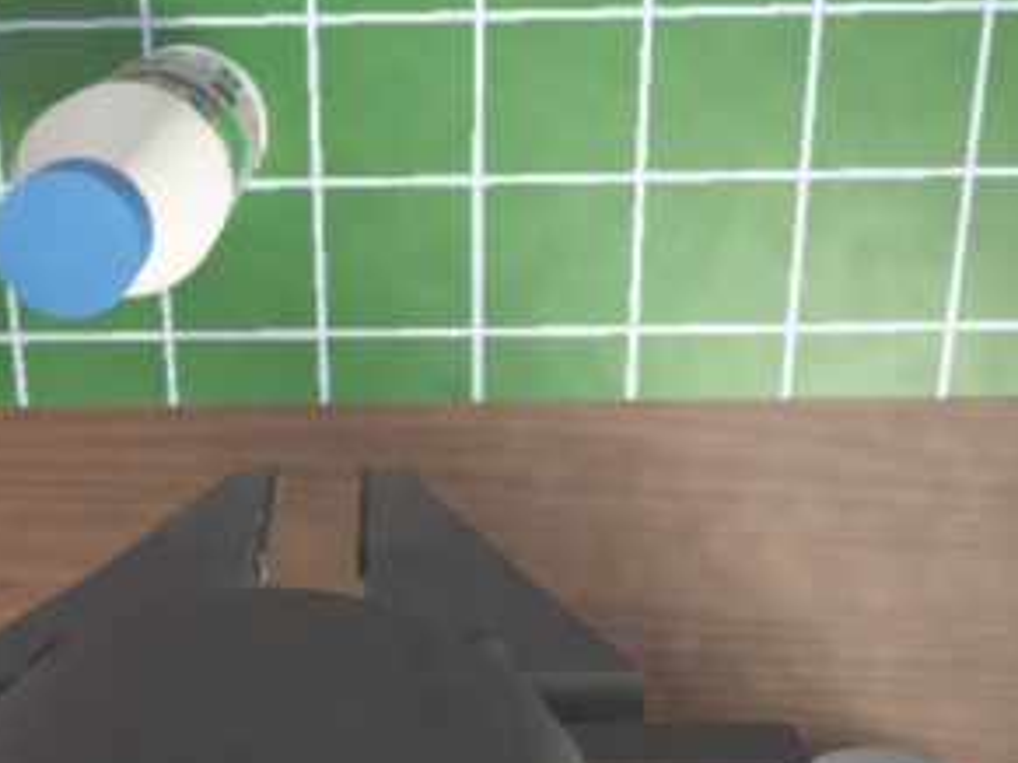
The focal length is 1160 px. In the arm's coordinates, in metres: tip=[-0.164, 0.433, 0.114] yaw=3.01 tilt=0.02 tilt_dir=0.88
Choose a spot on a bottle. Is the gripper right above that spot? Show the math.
Bottle: pixel (127, 183)
Where the gripper would land: (360, 180)
Gap right in the picture ≈ -0.042 m
Gap up in the picture ≈ 0.029 m
Picture right, in the arm's axes = (cos(yaw), sin(yaw)) = (cos(3.01), sin(3.01)) = (-0.991, 0.131)
Picture up, in the arm's axes = (-sin(yaw), cos(yaw)) = (-0.131, -0.991)
Move = gap right × picture right + gap up × picture up = -0.042 × (-0.991, 0.131) + 0.029 × (-0.131, -0.991) = (0.038, -0.034) m
New position = tip + move = (-0.164, 0.433) + (0.038, -0.034) = (-0.126, 0.399) m
Length of the move = √(0.038² + (-0.034)²) = 0.051 m
Lined up (within 0.02 m)? 0.051 ≥ 0.02, so no
